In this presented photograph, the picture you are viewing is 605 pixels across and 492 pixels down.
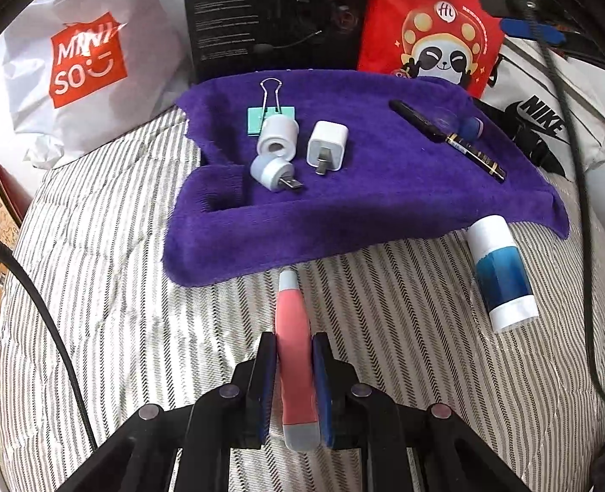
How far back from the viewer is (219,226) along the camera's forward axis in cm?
12.5

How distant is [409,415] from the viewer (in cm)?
6.5

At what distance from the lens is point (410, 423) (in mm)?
61

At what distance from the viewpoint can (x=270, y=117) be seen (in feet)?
0.62

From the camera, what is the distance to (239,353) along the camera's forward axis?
0.13 metres

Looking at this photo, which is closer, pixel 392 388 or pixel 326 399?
pixel 326 399

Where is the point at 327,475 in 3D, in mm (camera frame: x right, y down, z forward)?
(14, 111, 92)

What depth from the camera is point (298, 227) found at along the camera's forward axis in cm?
13.7

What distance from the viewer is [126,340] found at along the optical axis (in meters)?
0.12

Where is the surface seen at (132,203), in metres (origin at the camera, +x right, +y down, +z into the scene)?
(-0.137, -0.038, 0.180)

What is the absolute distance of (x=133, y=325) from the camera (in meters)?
0.13

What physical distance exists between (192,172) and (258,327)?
97 millimetres

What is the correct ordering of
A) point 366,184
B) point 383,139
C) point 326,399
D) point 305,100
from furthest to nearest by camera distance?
point 305,100 > point 383,139 > point 366,184 > point 326,399

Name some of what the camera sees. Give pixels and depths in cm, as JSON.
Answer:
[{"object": "purple towel", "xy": [362, 207], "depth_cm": 13.8}, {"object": "striped bed cover", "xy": [126, 319], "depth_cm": 13.0}]

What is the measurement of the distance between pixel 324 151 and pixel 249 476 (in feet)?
0.68

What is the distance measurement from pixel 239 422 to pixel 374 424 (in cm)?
4.0

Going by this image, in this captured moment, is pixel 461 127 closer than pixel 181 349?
No

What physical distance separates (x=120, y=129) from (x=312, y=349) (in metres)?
0.30
